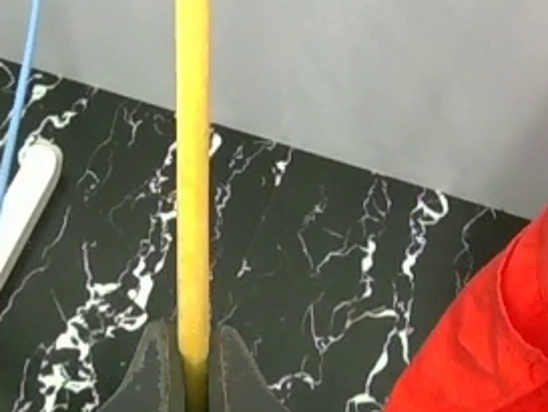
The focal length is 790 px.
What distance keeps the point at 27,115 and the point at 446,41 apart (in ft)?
1.254

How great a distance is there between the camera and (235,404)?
100mm

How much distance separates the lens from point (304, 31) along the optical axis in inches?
23.45

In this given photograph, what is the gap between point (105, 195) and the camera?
0.675m

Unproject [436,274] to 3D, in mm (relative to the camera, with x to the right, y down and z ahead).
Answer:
(131, 56, 651)

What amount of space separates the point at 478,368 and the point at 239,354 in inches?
13.25

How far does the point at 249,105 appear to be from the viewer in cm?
69.0

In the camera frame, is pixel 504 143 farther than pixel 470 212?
No

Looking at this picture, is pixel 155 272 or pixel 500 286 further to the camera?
pixel 155 272

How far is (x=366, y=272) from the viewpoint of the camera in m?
0.648

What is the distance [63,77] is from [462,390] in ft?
1.583

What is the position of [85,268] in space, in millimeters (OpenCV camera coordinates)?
(-155, 51, 635)

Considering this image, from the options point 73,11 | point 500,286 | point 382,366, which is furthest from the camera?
point 73,11

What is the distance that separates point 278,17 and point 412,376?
280 mm

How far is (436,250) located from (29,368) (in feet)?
1.123

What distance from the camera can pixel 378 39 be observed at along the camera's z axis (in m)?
0.578

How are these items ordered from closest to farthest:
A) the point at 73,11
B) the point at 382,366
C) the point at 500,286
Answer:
1. the point at 500,286
2. the point at 382,366
3. the point at 73,11

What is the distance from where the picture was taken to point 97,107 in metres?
0.725

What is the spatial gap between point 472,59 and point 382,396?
0.829 ft

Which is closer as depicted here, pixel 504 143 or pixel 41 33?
pixel 504 143

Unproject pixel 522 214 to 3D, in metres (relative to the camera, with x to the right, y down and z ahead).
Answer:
(0.210, 0.008, 0.687)

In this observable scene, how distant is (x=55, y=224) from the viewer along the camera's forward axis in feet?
2.154

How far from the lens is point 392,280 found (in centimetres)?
64.6
